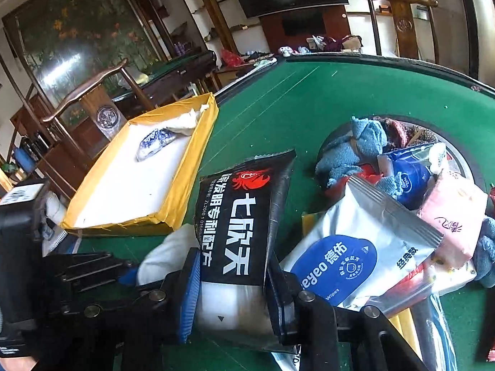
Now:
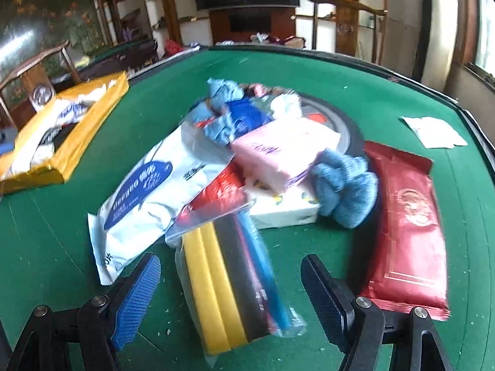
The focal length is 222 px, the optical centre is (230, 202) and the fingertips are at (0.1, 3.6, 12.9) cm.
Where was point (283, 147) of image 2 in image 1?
[461, 222]
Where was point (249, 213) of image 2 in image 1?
[432, 292]
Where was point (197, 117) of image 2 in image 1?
[342, 161]
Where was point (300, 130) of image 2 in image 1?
[465, 195]
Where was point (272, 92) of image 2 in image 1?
[414, 133]
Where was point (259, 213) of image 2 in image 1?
[437, 290]
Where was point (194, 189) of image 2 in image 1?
[402, 276]
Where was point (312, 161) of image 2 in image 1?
[479, 233]
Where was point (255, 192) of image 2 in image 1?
[434, 267]
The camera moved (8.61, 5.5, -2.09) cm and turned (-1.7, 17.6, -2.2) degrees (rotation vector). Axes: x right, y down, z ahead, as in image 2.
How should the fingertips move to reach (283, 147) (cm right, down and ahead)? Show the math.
Match in image 1: (461, 222)
Lens distortion: too large to triangulate
Depth by eye: about 15.1 cm
Right of the camera: about 3.8 cm
Down from the camera: about -3.9 cm
Offset = (right, down, depth) - fingertips = (3.8, -3.9, 15.1) - (0.1, 3.6, 12.9) = (3.7, -7.5, 2.2) cm
Between the fingers? no
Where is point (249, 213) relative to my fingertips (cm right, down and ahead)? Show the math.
Match in image 1: (432, 292)
Lens distortion: too large to triangulate
Depth by eye: about 14.7 cm
Right of the camera = (x - centre x) * depth / focal length = (249 - 230) * 14.7 / 222 = 1.3 cm
Down from the camera = (y - centre y) * depth / focal length = (213 - 202) * 14.7 / 222 = 0.7 cm
Offset = (right, down, depth) - fingertips = (1.3, 0.7, 14.7) - (0.1, 3.6, 12.9) = (1.2, -2.9, 1.8) cm
Between the fingers? no
